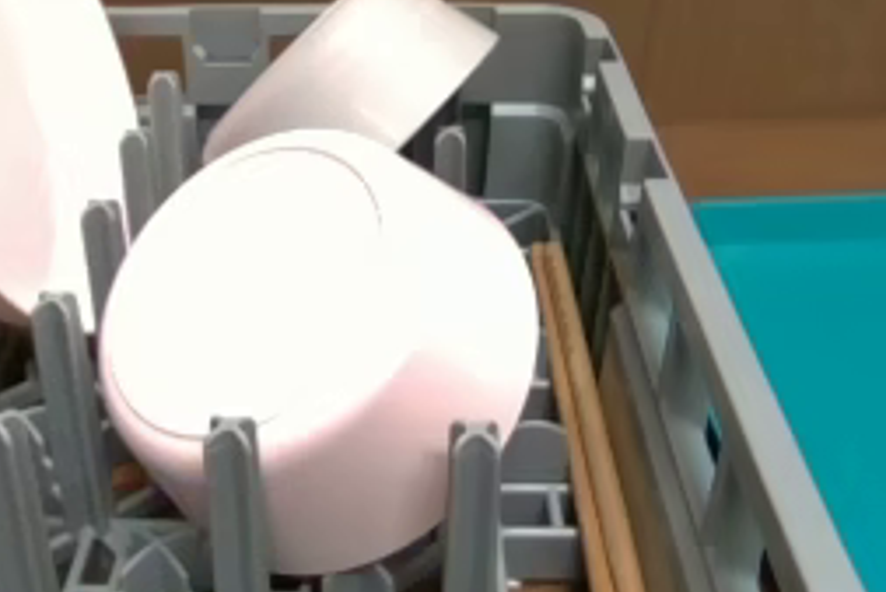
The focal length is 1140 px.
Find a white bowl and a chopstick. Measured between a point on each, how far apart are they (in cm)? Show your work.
White bowl: pixel (320, 310), depth ≈ 26.4 cm
Chopstick: pixel (569, 338), depth ≈ 38.4 cm
Difference across the image ≈ 8.5 cm
Depth difference = 38.4 − 26.4 = 12.0 cm
Straight-line distance = √(difference across the image² + depth difference²) = √(8.5² + 12.0²) = 14.7 cm
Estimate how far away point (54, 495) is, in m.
0.33
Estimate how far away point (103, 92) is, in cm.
43.0
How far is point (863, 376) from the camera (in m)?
0.40
